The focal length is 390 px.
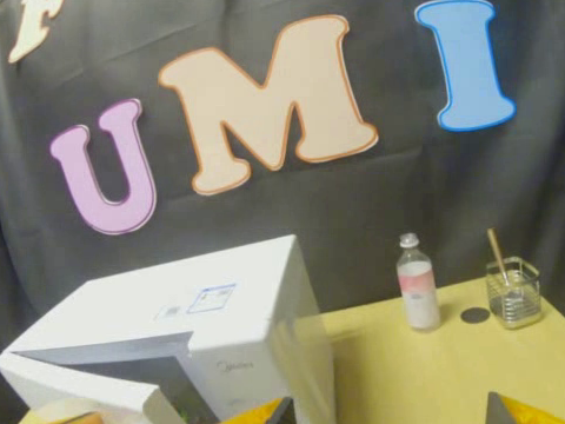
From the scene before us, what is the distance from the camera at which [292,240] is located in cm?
55.0

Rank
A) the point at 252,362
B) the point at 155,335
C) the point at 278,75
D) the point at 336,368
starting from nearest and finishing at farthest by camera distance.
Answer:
the point at 252,362
the point at 155,335
the point at 336,368
the point at 278,75

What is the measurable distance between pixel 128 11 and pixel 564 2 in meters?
0.927

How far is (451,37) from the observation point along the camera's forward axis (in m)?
0.585

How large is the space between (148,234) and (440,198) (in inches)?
24.17

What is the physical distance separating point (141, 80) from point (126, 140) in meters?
0.144

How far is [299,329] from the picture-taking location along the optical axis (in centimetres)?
42.3

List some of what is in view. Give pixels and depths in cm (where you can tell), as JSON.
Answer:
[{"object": "glass holder", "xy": [514, 292]}, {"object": "small bottle", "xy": [418, 283], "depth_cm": 58.7}, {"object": "yellow wooden table", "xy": [445, 403], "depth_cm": 41.1}]

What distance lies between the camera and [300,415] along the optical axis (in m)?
0.318

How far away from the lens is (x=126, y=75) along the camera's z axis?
721 mm

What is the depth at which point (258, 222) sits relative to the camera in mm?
742

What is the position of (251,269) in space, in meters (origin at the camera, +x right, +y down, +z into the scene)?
(-0.041, 0.079, 0.472)

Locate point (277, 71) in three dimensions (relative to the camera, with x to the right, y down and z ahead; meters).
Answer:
(-0.024, -0.290, 0.655)

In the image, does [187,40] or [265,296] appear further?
[187,40]

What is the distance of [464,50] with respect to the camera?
0.587m

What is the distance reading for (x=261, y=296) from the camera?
37.9cm

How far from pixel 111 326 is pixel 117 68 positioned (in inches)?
24.22

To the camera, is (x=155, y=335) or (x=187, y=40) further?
(x=187, y=40)
